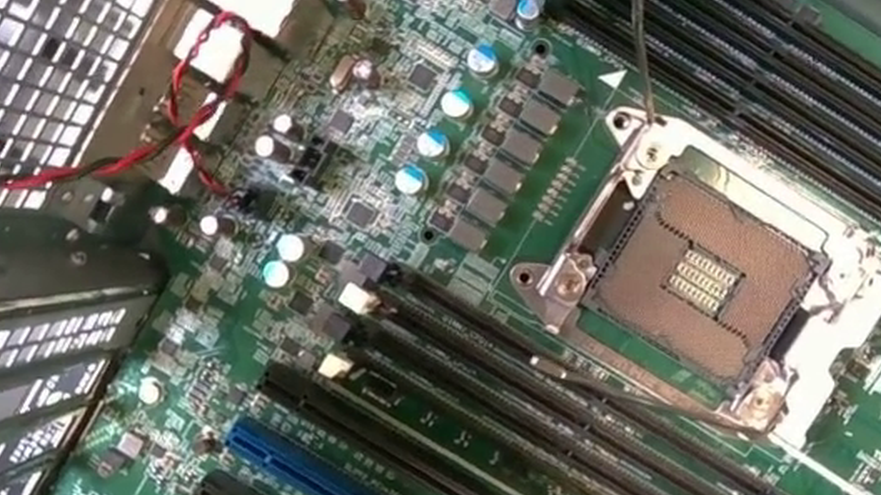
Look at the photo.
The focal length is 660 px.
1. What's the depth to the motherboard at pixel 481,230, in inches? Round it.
8 inches
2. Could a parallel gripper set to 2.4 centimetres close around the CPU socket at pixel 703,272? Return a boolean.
false
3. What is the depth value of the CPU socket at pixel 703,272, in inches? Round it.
8 inches
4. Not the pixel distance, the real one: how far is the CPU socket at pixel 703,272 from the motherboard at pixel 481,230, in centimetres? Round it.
7 centimetres
